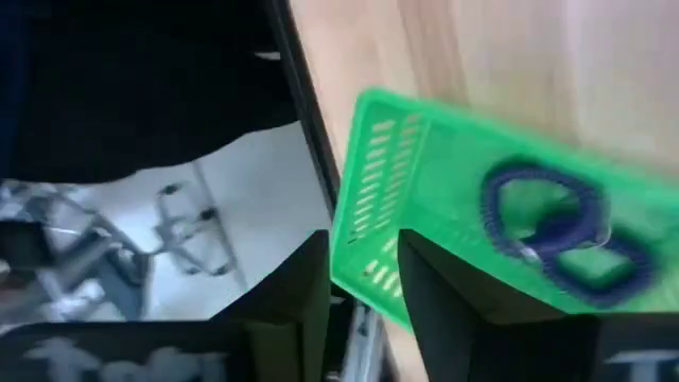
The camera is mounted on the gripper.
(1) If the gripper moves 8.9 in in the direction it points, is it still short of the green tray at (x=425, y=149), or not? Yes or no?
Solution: No
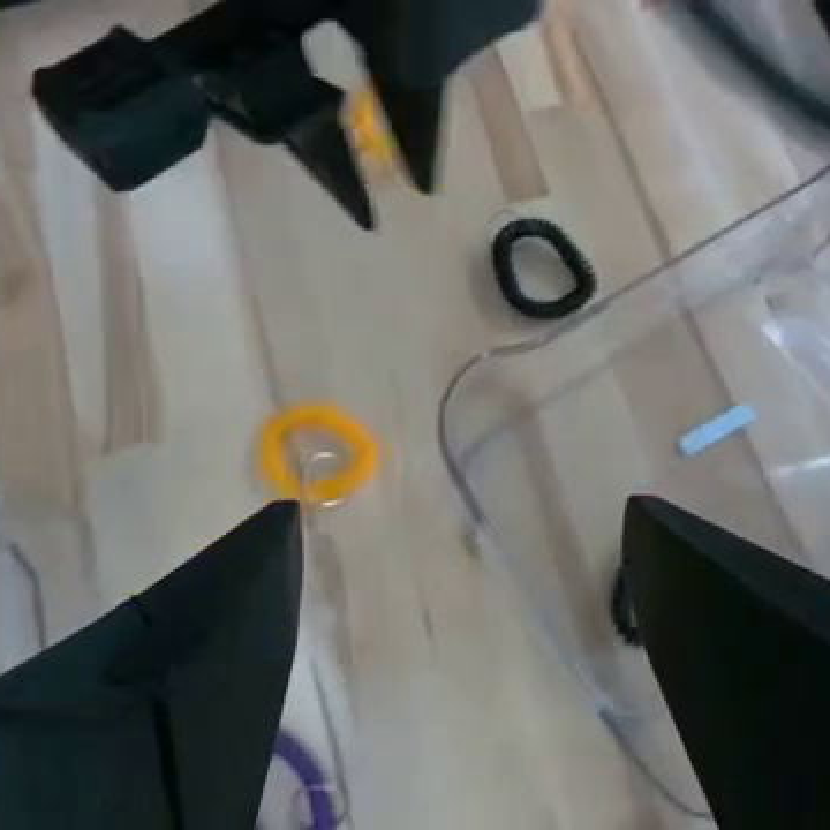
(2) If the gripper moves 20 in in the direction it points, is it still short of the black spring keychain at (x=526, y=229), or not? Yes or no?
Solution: No
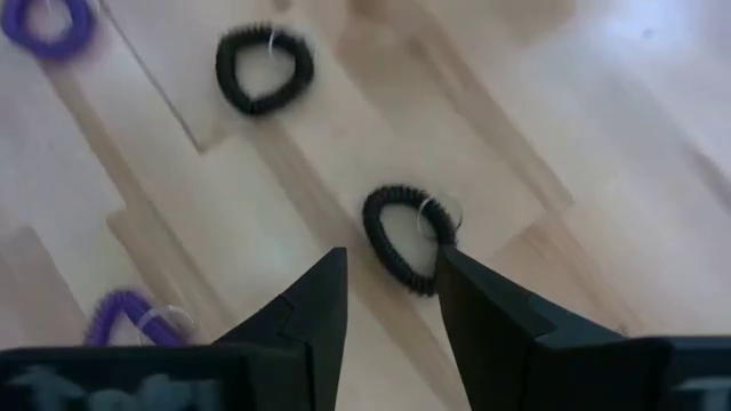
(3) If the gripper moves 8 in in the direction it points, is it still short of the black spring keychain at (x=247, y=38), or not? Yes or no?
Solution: No
